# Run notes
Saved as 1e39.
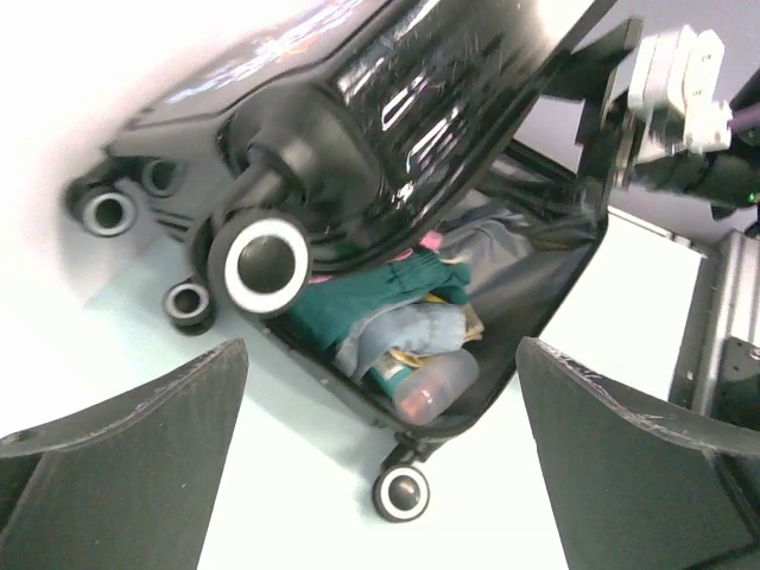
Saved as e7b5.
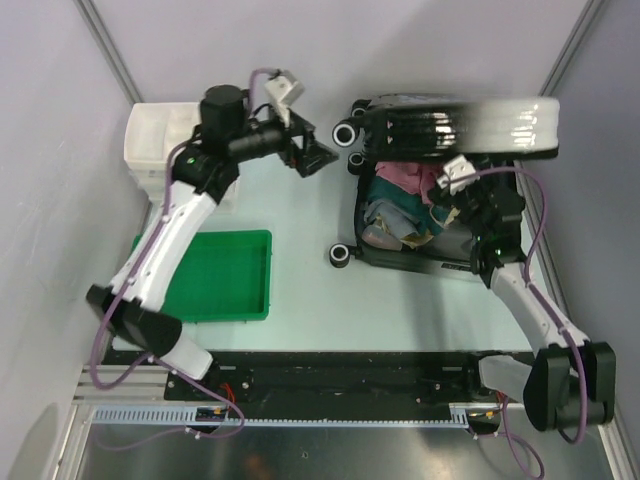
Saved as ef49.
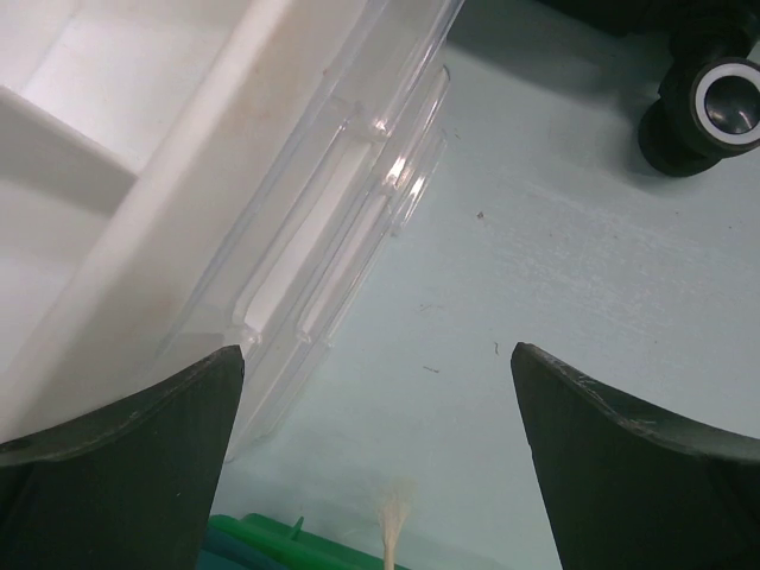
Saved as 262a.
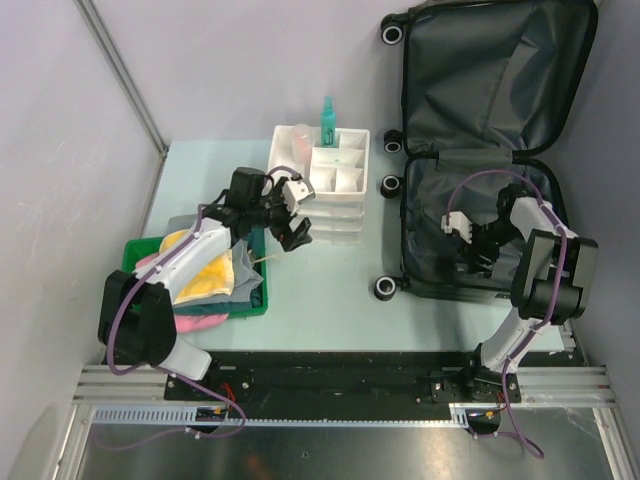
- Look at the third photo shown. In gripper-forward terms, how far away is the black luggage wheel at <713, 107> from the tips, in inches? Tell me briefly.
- 6.2 inches.
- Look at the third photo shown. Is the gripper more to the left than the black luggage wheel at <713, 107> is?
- Yes.
